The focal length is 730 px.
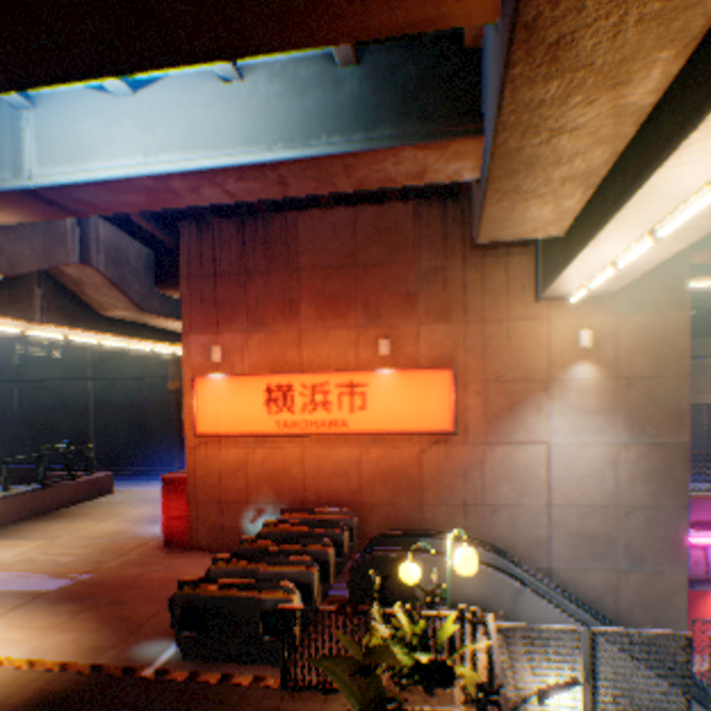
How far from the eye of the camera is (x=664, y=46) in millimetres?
6443

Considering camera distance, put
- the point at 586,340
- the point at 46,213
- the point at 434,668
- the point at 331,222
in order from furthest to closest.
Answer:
the point at 331,222 > the point at 586,340 > the point at 46,213 > the point at 434,668

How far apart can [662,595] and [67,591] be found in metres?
13.6

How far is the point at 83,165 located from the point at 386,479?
10.5 m

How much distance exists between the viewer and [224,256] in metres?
19.3

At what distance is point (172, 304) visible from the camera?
2448cm

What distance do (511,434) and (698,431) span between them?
1162 inches

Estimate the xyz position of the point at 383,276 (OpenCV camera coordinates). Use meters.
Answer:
(0.61, -1.86, 18.74)

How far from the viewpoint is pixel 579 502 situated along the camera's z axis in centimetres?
1788

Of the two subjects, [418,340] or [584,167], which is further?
[418,340]

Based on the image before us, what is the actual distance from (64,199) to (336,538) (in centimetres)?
899

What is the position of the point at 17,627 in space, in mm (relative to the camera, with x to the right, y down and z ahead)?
(-6211, 4998, 12267)

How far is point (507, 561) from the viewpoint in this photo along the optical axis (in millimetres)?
15624

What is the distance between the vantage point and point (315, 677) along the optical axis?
10204mm

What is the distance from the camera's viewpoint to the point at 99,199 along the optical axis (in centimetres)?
1270

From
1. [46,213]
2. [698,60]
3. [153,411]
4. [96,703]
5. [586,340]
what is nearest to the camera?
[698,60]

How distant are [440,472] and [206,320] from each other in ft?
23.8

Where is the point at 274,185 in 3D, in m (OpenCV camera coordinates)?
(-1.43, -2.79, 12.56)

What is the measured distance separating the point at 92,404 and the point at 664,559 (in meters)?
37.1

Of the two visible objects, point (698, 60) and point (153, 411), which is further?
point (153, 411)

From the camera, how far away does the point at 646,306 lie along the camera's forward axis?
1797 centimetres

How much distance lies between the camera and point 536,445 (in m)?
18.1

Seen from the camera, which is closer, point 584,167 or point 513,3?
point 513,3
